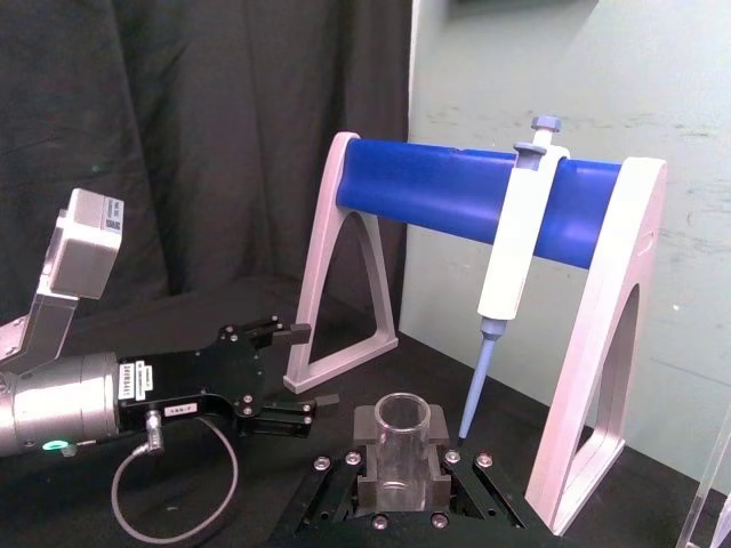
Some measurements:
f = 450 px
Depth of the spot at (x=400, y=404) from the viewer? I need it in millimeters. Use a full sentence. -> Measured from the camera, the spot at (x=400, y=404) is 148mm away.
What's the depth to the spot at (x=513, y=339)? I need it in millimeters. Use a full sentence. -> The spot at (x=513, y=339) has a depth from the camera of 870mm.
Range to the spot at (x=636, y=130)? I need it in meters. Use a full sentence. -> The spot at (x=636, y=130) has a depth from the camera of 0.619m.
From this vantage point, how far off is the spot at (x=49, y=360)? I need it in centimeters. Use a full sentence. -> The distance from the camera to the spot at (x=49, y=360) is 25.3cm.
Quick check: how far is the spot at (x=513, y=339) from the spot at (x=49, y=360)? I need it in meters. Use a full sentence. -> The estimated distance from the spot at (x=49, y=360) to the spot at (x=513, y=339) is 0.778m.
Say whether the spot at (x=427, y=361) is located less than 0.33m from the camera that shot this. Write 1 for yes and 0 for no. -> 0
